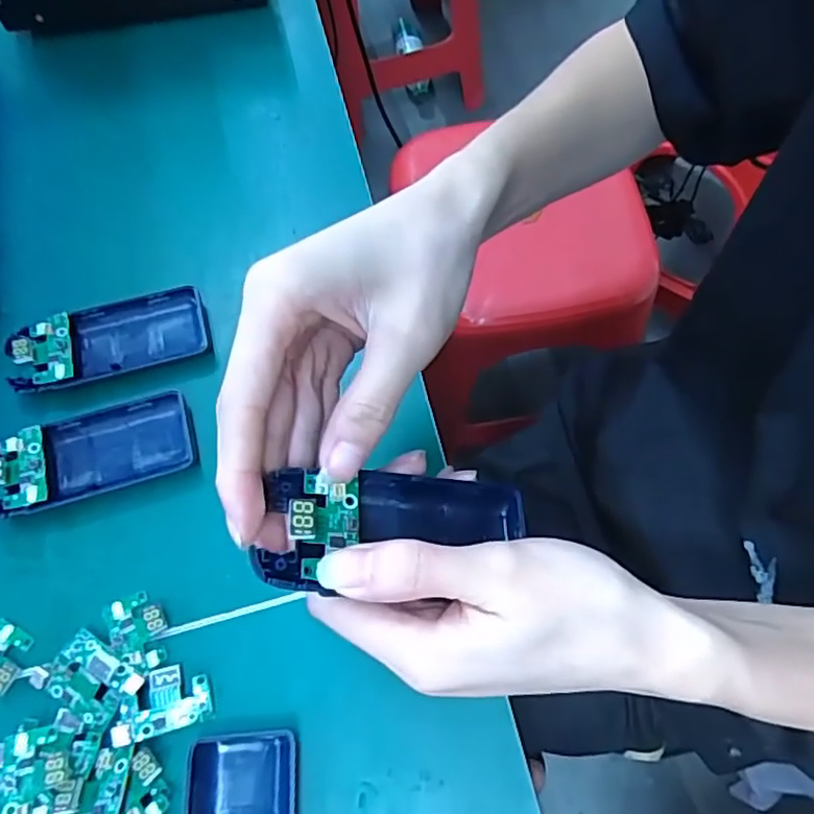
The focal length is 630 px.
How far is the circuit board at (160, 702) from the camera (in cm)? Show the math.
Opposite edges: (109, 729), (213, 707)
Actual size ≈ 4.7 cm
Size in the image = √((213 − 109)² + (729 − 707)²) = 106 px
Depth = focal length × actual size / size in the image = 630 × 4.7 / 106 = 27.9 cm
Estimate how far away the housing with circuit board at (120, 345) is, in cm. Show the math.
Opposite edges: (10, 362), (208, 319)
Actual size ≈ 11.2 cm
Size in the image = √((208 − 10)² + (362 − 319)²) = 203 px
Depth = focal length × actual size / size in the image = 630 × 11.2 / 203 = 34.8 cm
